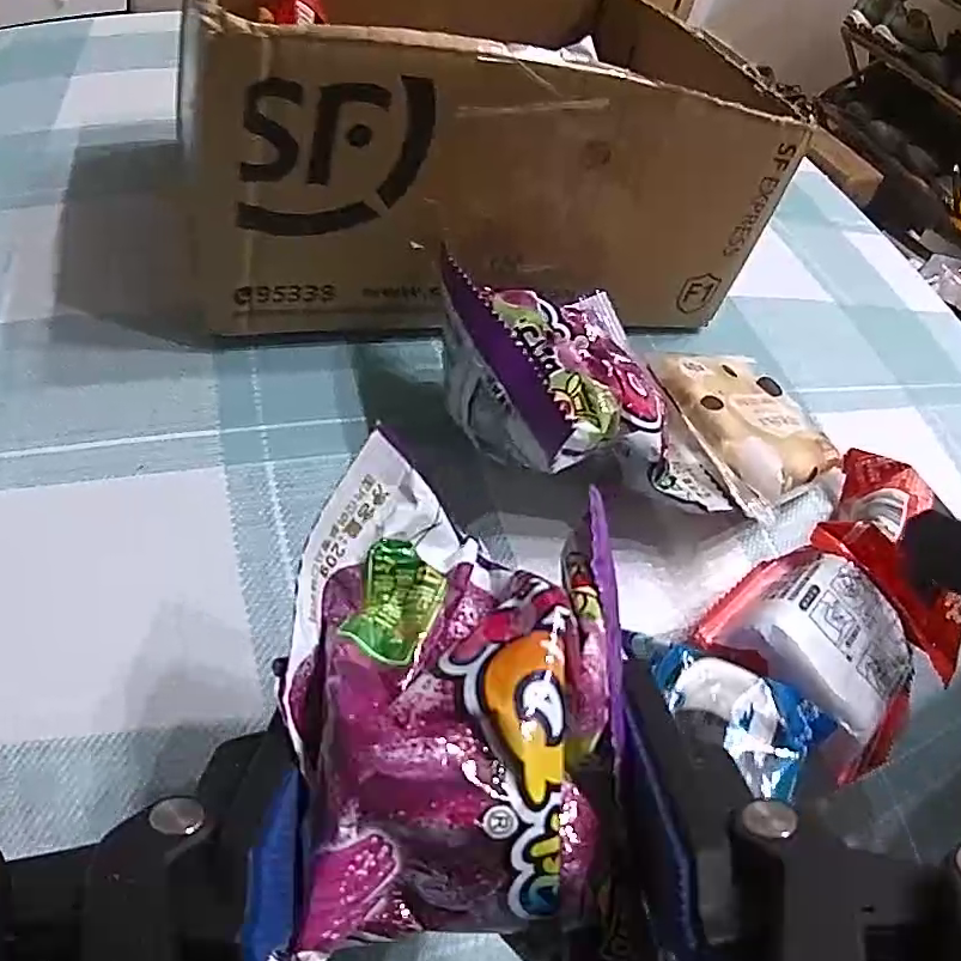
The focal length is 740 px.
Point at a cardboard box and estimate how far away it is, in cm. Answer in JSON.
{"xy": [363, 139], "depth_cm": 21.0}
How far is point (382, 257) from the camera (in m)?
0.252
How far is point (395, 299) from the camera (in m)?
0.270
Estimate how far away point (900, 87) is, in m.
1.678
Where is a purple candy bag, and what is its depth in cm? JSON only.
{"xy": [449, 685], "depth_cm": 9.7}
